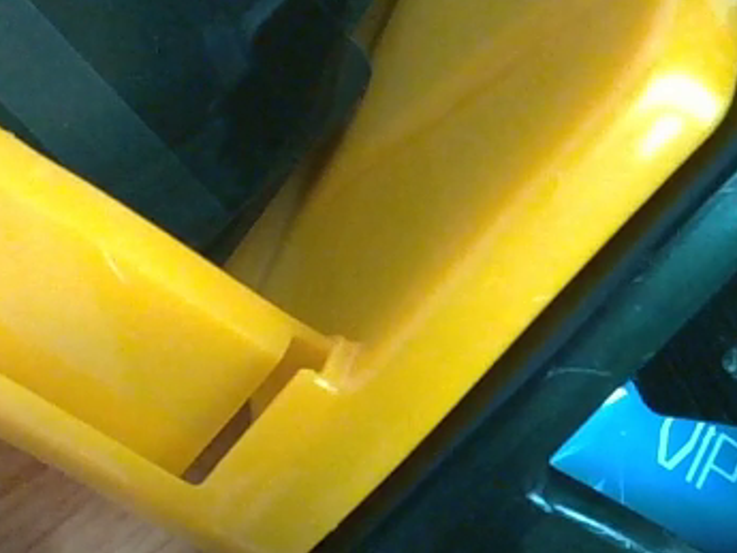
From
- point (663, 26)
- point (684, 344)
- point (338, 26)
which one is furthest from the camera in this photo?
point (338, 26)

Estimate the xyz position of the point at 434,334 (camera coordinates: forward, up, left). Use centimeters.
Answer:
(7.3, -0.5, -0.6)

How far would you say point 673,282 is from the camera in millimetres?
72

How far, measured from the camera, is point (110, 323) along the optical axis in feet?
0.23

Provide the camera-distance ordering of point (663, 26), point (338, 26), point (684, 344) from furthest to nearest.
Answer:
point (338, 26) → point (684, 344) → point (663, 26)

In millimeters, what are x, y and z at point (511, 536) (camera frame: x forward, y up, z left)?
(84, -27, -15)

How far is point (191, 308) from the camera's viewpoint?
0.231 ft

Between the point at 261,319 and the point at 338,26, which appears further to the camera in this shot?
the point at 338,26

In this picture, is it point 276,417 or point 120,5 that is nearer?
point 276,417

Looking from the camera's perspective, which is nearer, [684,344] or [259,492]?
[259,492]

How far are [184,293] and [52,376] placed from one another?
0.048ft

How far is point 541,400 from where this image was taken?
0.250ft

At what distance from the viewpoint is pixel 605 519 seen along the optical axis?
0.283ft

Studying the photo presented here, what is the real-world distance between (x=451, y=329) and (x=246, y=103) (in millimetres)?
63

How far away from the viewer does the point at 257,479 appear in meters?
0.08

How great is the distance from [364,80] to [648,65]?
0.07 m

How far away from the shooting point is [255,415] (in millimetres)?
75

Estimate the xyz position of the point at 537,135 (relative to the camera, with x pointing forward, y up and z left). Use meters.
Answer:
(0.074, 0.012, -0.014)

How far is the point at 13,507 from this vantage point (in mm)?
103

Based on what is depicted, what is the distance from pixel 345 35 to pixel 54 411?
0.273 feet

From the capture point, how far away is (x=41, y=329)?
0.07 metres
